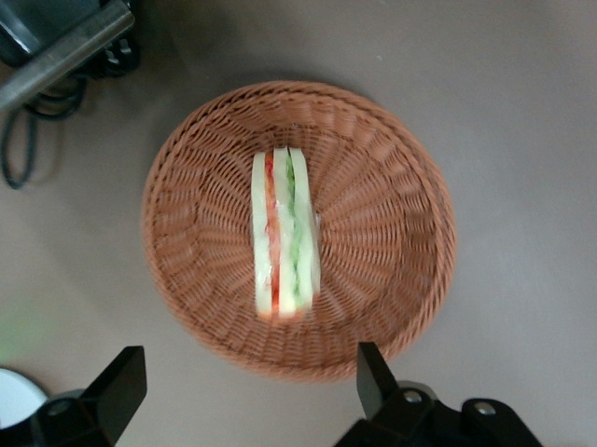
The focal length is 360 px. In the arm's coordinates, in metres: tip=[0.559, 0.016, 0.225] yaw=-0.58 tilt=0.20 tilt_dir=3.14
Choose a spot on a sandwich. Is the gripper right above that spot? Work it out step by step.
Sandwich: at (284, 234)
Going straight down, the gripper lands at: (312, 249)
Gap right in the picture ≈ -0.021 m
Gap up in the picture ≈ 0.012 m
Picture right, in the arm's axes = (cos(yaw), sin(yaw)) = (cos(-0.58), sin(-0.58)) = (0.836, -0.548)
Picture up, in the arm's axes = (-sin(yaw), cos(yaw)) = (0.548, 0.836)
Move = gap right * picture right + gap up * picture up = -0.021 * (0.836, -0.548) + 0.012 * (0.548, 0.836) = (-0.011, 0.022) m
New position = tip + move = (0.559, 0.016) + (-0.011, 0.022) = (0.548, 0.038) m
Distance to move = sqrt((-0.011)^2 + 0.022^2) = 0.025 m
Lined up (within 0.02 m)? 0.025 >= 0.02, so no
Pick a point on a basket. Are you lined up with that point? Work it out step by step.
Basket: at (392, 223)
Going straight down, the gripper lands at: (312, 249)
Gap right in the picture ≈ 0.069 m
Gap up in the picture ≈ 0.003 m
Picture right, in the arm's axes = (cos(yaw), sin(yaw)) = (cos(-0.58), sin(-0.58)) = (0.836, -0.548)
Picture up, in the arm's axes = (-sin(yaw), cos(yaw)) = (0.548, 0.836)
Move = gap right * picture right + gap up * picture up = 0.069 * (0.836, -0.548) + 0.003 * (0.548, 0.836) = (0.059, -0.035) m
New position = tip + move = (0.559, 0.016) + (0.059, -0.035) = (0.618, -0.019) m
Distance to move = sqrt(0.059^2 + (-0.035)^2) = 0.069 m
Lined up (within 0.02 m)? 0.069 >= 0.02, so no
